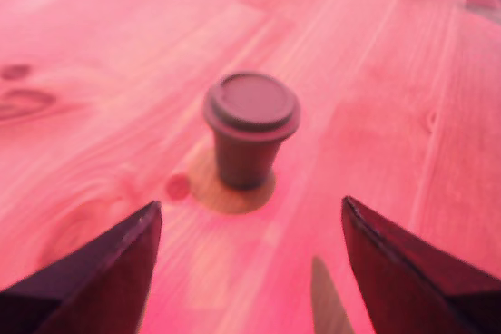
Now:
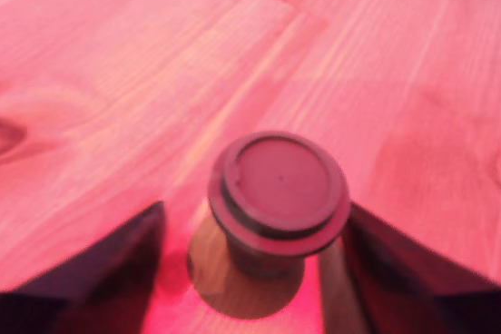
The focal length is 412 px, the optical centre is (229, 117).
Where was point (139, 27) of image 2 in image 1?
[142, 27]
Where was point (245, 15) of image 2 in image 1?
[228, 19]
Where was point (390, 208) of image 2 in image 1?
[342, 146]
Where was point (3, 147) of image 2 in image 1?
[39, 107]
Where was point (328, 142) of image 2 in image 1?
hidden
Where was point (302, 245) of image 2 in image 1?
[268, 135]
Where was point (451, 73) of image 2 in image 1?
[393, 58]
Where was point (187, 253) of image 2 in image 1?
[186, 174]
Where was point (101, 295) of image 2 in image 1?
on the gripper
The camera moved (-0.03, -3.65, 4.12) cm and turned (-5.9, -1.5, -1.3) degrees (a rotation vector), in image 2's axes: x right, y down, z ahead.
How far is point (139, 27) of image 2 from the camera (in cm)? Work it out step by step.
In image 1: (142, 27)
Lens distortion: small
Corrected for the turn = (142, 27) rotated by (5.9, 1.5, 1.3) degrees = (153, -20)
Disparity in y = -20 − 27 = -47 px
Pixels from centre = -20 − 117 = -137 px
Depth = (focal length × move down − pixels from centre × move ahead) / disparity = (412 × (-3.65) − (-137) × 4.12) / (-47) = (-1503.8 − (-564.44)) / (-47) = -939.36 / (-47) = 20.0 cm
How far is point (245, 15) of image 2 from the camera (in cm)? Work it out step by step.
In image 1: (228, 19)
Lens distortion: small
Corrected for the turn = (228, 19) rotated by (5.9, 1.5, 1.3) degrees = (242, -27)
Disparity in y = -27 − 15 = -42 px
Pixels from centre = -27 − 117 = -144 px
Depth = (focal length × move down − pixels from centre × move ahead) / disparity = (412 × (-3.65) − (-144) × 4.12) / (-42) = (-1503.8 − (-593.28)) / (-42) = -910.52 / (-42) = 21.7 cm
